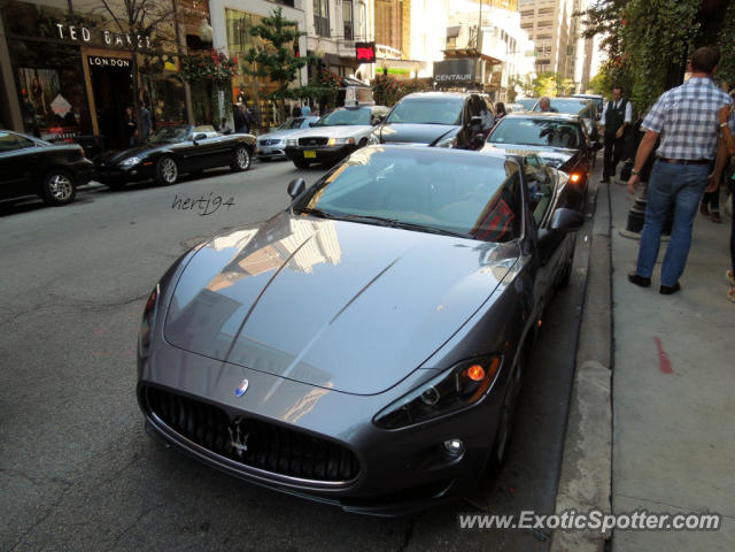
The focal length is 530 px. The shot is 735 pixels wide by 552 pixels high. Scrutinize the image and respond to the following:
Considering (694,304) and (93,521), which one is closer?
(93,521)

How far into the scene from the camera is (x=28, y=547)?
217 centimetres

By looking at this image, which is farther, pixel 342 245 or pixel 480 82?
pixel 480 82

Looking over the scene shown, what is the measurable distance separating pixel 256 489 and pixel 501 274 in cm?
161

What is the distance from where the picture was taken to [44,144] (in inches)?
405

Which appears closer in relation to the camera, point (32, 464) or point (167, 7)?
point (32, 464)

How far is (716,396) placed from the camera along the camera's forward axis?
11.2 feet

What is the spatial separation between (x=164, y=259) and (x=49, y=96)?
14.2 metres

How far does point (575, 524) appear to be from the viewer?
2.42 meters

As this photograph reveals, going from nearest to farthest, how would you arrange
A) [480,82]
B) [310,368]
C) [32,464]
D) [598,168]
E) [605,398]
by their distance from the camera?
[310,368] → [32,464] → [605,398] → [598,168] → [480,82]

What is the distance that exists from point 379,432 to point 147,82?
69.2 feet

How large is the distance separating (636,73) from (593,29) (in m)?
17.3

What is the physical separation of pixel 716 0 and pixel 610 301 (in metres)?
3.33

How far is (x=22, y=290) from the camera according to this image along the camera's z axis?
529 cm

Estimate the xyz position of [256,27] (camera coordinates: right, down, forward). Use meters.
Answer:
(-4.95, -11.11, 23.89)

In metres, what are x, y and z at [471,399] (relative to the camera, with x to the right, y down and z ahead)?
(0.42, 0.50, 2.17)

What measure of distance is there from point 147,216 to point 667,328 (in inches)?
306

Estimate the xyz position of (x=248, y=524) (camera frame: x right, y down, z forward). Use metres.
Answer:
(-0.52, 1.08, 2.32)

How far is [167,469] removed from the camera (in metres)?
2.64

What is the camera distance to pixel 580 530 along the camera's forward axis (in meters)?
2.38

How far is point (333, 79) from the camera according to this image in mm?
28875

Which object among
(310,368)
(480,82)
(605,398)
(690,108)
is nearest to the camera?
(310,368)

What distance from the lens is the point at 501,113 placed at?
762 inches
